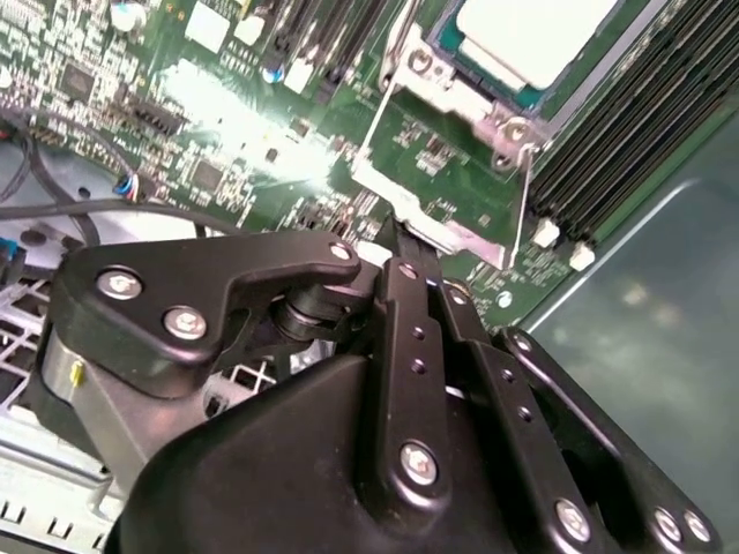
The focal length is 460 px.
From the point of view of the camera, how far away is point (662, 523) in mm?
78

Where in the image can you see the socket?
[462,103]

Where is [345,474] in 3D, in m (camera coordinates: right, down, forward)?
(-0.003, 0.028, 0.064)

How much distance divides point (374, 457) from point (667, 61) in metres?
0.183

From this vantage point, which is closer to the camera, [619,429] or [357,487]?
[357,487]

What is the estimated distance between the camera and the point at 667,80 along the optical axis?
0.170 m

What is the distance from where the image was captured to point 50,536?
190mm

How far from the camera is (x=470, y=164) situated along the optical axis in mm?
190

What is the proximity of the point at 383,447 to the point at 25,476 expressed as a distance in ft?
0.591

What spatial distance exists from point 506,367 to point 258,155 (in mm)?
138

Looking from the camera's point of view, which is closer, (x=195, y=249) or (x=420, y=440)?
(x=420, y=440)

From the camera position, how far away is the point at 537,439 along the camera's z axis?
0.079 meters

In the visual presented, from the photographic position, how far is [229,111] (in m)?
0.182

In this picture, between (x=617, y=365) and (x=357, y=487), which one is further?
(x=617, y=365)

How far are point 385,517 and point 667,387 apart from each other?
0.183 m

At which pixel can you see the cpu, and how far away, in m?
(525, 35), 0.158 m

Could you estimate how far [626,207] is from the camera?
0.646 ft

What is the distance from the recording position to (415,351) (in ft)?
0.285

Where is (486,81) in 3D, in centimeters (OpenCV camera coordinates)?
(4.4, -7.2, 16.9)
